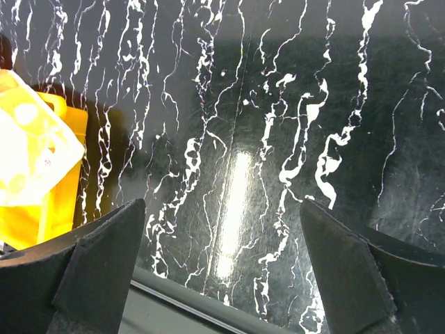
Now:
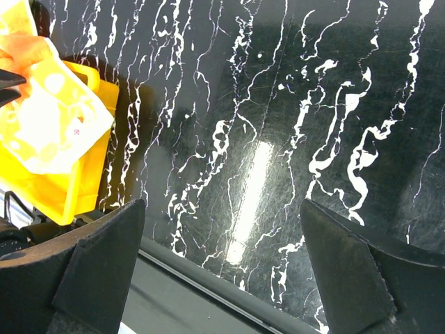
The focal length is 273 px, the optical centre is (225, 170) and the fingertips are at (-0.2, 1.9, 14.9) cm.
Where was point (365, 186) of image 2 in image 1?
[333, 190]
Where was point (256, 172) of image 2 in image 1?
[230, 186]
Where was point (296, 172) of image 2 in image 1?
[268, 183]
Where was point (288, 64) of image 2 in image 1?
[250, 80]
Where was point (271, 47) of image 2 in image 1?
[233, 65]
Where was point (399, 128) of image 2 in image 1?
[357, 133]
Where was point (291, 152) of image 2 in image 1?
[261, 164]
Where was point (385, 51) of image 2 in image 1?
[337, 63]
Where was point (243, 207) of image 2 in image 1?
[220, 222]
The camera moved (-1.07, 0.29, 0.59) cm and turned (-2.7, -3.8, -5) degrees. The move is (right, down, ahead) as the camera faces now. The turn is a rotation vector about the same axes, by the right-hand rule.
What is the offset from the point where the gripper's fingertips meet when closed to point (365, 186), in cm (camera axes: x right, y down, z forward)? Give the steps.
Same point in image 1: (333, 190)
Lens distortion: small
With the camera's turn undone = (333, 190) rotated by (2.7, 3.8, 5) degrees = (352, 188)
Shift in x = 352 - 365 = -13 px
Pixels from centre = 352 - 225 = 127 px
Depth = (focal length * move right - pixels from centre * move ahead) / shift = (273 * (-1.07) - 127 * 0.59) / (-13) = (-292.11 - 74.93) / (-13) = -367.04 / (-13) = 28.2 cm
Right of the camera = (x - centre x) * depth / focal length = (365 - 225) * 28.2 / 273 = 14.5 cm
Down from the camera = (y - centre y) * depth / focal length = (186 - 170) * 28.2 / 273 = 1.7 cm
Offset = (right, down, depth) - fingertips = (14.5, 1.7, 28.2) - (-0.2, 1.9, 14.9) = (14.7, -0.2, 13.3) cm
Would closing now pinch that exact spot? no
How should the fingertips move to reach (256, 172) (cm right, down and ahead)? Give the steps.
Same point in image 1: (230, 186)
Lens distortion: small
With the camera's turn undone = (230, 186) rotated by (2.7, 3.8, 5) degrees = (247, 174)
Shift in x = 247 - 256 = -9 px, too small to triangulate
Depth by eye: about 33.6 cm
Right of the camera: about 3.9 cm
Down from the camera: about 0.4 cm
Offset = (right, down, depth) - fingertips = (3.9, 0.4, 33.6) - (-0.2, 1.9, 14.9) = (4.1, -1.5, 18.7) cm
Would closing now pinch that exact spot? no
